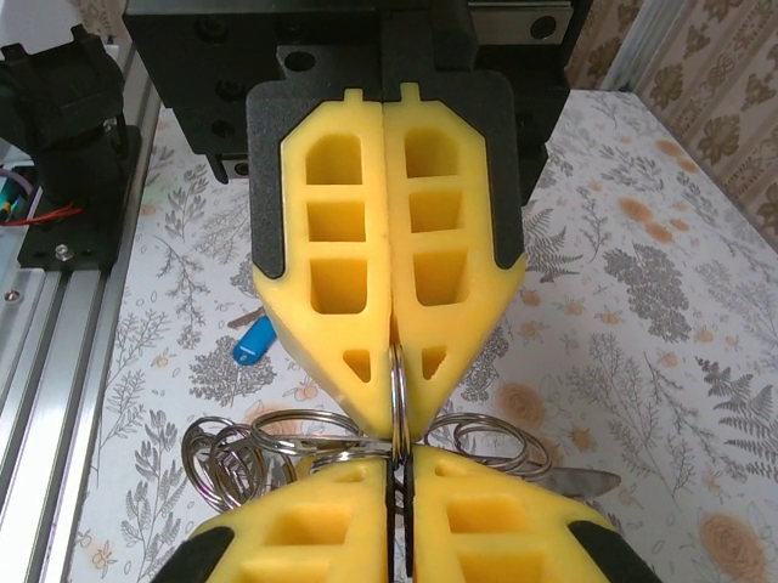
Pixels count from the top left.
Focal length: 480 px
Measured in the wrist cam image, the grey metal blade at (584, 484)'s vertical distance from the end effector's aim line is 20.4 cm down.
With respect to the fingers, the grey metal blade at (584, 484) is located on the right.
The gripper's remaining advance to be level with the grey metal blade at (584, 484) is 18.4 cm.
